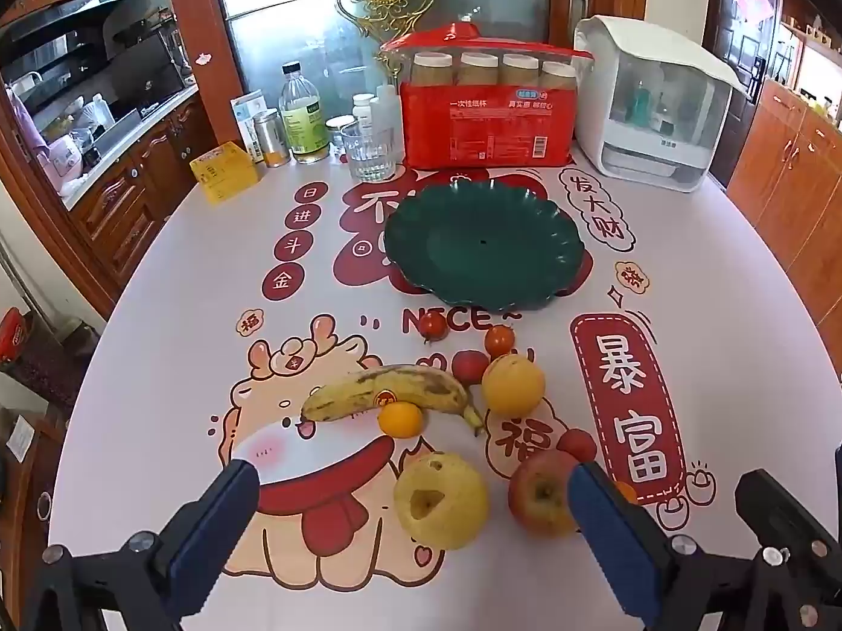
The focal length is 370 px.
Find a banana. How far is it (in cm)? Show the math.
Location: (429, 387)
Endpoints: (319, 388), (470, 402)
Span in pixels = √((470 − 319)² + (402 − 388)²) = 152 px
Actual span ≈ 12.8 cm
Depth = focal length × actual span ÷ span in pixels = 370 × 12.8 ÷ 152 = 31.2 cm
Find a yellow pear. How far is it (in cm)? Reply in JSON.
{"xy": [439, 493], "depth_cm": 23.6}
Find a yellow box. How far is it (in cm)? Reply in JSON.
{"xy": [224, 172], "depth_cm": 53.1}
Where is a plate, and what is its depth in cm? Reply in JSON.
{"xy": [489, 245], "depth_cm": 42.4}
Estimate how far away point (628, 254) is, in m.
0.420
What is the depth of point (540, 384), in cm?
28.7
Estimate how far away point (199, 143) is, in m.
1.523
